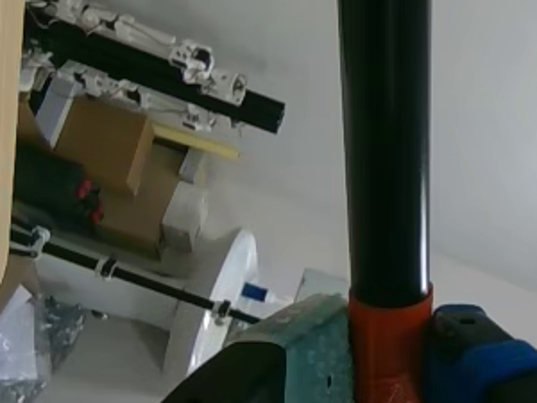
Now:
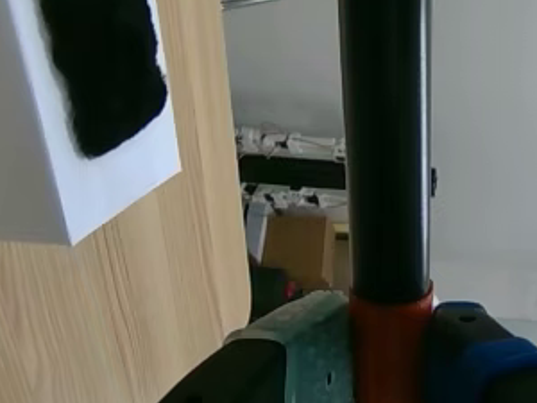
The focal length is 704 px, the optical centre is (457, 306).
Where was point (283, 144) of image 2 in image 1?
[110, 24]
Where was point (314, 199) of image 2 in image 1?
[135, 96]
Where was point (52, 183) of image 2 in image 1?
out of view
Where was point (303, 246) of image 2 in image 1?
[111, 143]
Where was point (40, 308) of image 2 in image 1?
out of view
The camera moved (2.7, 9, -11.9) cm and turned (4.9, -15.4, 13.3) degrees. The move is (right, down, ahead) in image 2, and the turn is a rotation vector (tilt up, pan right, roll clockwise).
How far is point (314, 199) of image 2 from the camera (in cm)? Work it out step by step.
Match in image 1: (135, 96)
Lens distortion: small
With the camera's turn undone = (135, 96) rotated by (-4.9, 15.4, -13.3) degrees = (317, 225)
Shift in y = 225 - 199 = 26 px
Pixels from centre = 225 - 306 = -81 px
Depth = (focal length · move down - pixels from centre · move ahead) / shift = (704 · 9 - (-81) · (-11.9)) / 26 = (6336 - 963.9) / 26 = 5372.1 / 26 = 206.6 cm
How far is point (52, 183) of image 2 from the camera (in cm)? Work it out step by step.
Match in image 1: out of view, so can't triangulate
Depth by eye ≈ 29.1 cm
